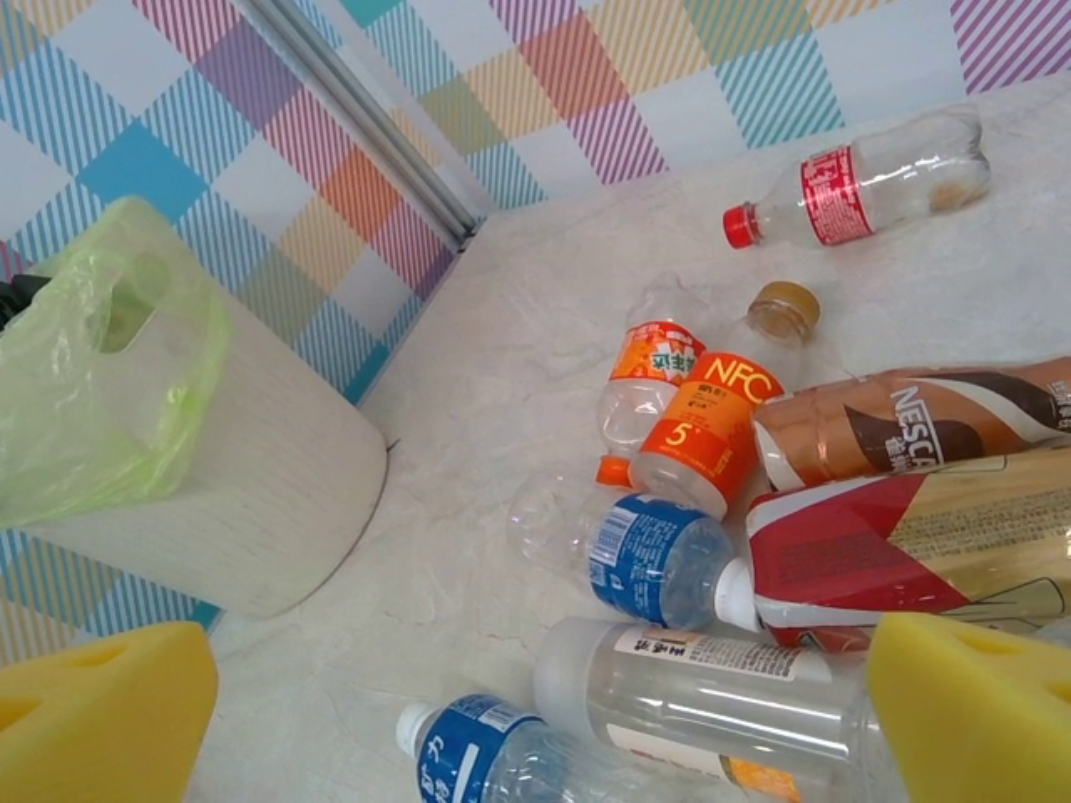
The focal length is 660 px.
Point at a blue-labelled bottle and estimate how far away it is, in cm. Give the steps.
Position in the image: (653, 556)
Edges: (623, 611), (655, 497)
Apparent span = sqrt((655 - 623)**2 + (611 - 497)**2) = 118 px
Physical span ~ 6.0 cm
Depth = focal length * physical span / apparent span = 660 * 6.0 / 118 = 33.6 cm
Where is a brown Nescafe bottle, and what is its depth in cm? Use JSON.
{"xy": [906, 419], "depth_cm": 29.1}
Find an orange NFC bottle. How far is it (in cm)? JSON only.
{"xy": [696, 459], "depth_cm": 34.6}
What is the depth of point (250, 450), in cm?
49.1
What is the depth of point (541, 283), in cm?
66.9
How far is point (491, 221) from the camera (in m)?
0.840
